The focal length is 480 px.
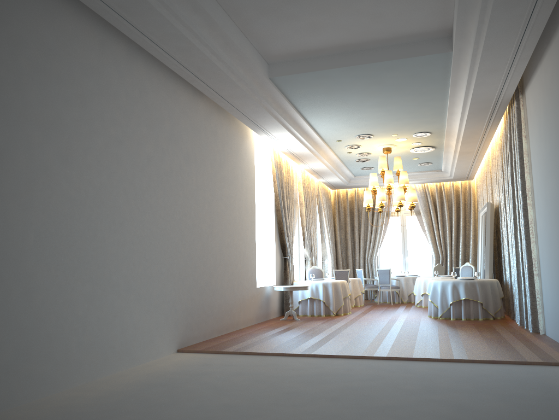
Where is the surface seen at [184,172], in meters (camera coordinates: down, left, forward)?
(-0.59, 1.51, 7.68)

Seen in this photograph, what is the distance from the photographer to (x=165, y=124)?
7.21 m

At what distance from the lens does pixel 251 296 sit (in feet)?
33.4

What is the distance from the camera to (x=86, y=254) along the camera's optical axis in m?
5.40

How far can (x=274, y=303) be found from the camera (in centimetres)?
1161

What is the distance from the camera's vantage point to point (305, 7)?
637 cm

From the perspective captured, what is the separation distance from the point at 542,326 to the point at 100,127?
752 cm

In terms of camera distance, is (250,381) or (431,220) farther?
(431,220)

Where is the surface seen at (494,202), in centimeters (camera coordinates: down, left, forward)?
(-20, -540, 1217)

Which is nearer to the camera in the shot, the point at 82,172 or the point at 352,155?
the point at 82,172

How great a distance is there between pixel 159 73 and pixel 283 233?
5.97m

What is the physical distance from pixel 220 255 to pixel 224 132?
7.71ft

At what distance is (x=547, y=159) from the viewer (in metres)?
7.13

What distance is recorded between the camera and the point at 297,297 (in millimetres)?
12064

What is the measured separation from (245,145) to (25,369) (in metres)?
6.69

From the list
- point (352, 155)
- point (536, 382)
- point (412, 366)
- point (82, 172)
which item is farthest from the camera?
point (352, 155)

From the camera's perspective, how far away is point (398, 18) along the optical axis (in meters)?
6.70

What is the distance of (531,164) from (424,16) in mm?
3378

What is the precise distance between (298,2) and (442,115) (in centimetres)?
518

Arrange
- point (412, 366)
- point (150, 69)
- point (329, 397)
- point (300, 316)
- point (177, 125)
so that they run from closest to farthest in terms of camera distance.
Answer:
point (329, 397) → point (412, 366) → point (150, 69) → point (177, 125) → point (300, 316)

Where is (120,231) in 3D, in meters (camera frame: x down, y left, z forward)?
(0.27, 1.97, 6.02)

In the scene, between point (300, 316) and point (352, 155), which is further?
point (352, 155)

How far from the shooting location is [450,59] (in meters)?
7.50
